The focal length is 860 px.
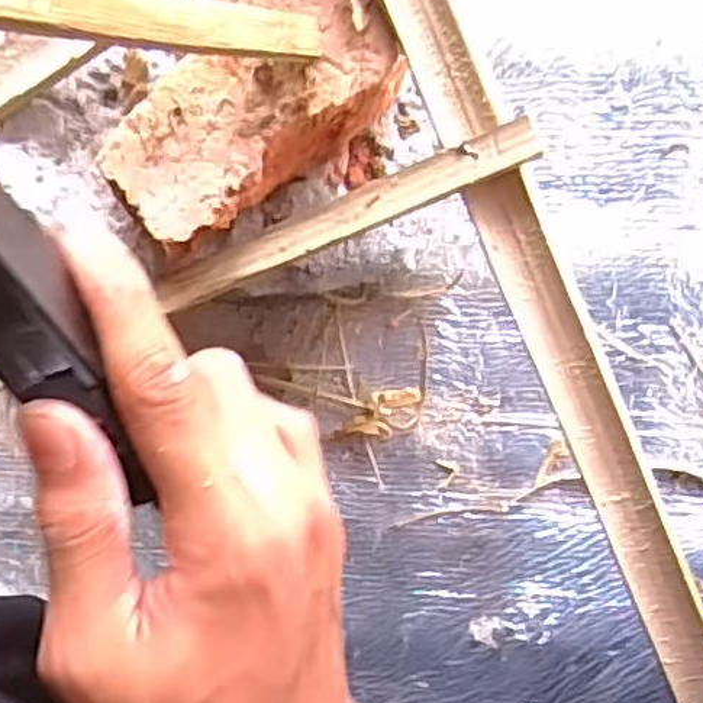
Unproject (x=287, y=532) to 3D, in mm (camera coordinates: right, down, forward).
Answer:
(-17, 48, 224)

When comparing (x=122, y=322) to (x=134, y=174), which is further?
(x=134, y=174)

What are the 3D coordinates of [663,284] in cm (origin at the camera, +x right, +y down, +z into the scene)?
(16.7, -3.5, 46.0)

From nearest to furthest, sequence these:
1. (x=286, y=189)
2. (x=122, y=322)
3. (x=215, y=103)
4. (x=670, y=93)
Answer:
(x=122, y=322)
(x=215, y=103)
(x=286, y=189)
(x=670, y=93)

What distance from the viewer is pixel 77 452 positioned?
209mm

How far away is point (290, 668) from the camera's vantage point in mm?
228

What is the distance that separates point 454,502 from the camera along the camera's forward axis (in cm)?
48.6

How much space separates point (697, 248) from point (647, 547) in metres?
0.18

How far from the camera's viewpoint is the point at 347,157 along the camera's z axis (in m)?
0.40

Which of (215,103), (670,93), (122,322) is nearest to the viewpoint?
(122,322)

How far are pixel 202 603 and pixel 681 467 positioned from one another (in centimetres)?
33.8

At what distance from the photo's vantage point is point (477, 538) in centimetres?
48.4

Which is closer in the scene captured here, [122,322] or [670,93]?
[122,322]

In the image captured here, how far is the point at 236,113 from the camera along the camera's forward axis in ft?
1.16

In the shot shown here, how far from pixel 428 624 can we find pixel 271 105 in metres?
0.30

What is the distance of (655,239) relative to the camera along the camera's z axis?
460 mm

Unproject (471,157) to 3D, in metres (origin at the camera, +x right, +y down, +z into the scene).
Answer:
(0.046, -0.072, 0.330)

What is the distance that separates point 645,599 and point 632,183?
0.733ft

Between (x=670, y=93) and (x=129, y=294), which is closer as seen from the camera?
(x=129, y=294)

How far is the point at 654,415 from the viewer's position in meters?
0.47

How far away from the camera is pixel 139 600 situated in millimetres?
220

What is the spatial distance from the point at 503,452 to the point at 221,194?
22.0 cm

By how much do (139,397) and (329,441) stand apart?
29.1 cm
